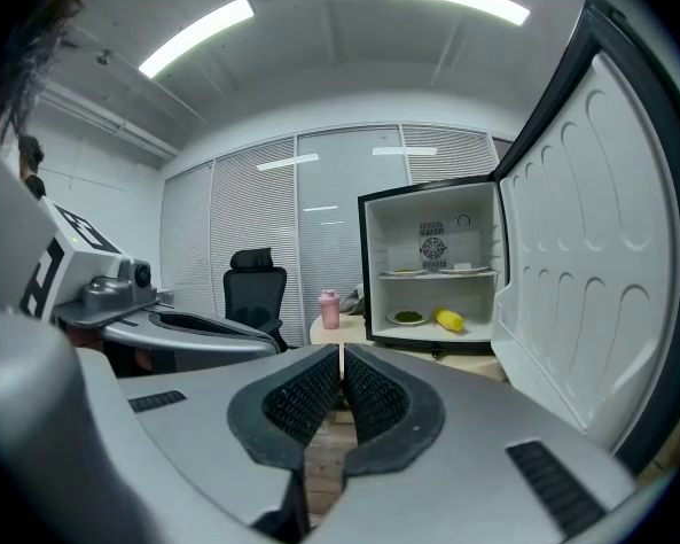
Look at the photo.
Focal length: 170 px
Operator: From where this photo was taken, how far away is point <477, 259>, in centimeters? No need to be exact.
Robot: 52 centimeters.
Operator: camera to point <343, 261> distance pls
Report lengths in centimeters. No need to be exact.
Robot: 162 centimeters.
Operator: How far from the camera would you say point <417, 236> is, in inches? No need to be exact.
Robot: 24 inches.
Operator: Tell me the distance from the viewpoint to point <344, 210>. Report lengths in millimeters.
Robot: 1575 millimeters.
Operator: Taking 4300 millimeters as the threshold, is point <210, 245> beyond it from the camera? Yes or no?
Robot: No.
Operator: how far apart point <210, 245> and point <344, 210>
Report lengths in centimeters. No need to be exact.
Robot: 165 centimeters.
